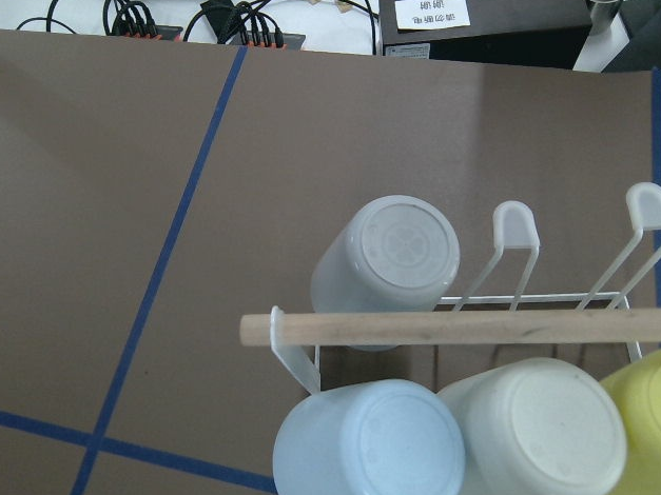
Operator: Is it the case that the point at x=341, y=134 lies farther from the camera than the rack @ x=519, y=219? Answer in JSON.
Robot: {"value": true}
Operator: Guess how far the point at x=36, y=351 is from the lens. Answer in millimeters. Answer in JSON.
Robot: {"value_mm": 403}
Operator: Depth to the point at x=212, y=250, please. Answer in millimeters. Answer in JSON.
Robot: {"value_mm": 423}
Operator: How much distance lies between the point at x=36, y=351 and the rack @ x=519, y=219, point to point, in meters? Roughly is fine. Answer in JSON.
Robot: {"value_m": 0.39}
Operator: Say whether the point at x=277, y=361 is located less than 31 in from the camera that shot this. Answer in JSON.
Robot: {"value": true}
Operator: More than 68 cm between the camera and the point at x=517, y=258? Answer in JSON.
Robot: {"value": false}
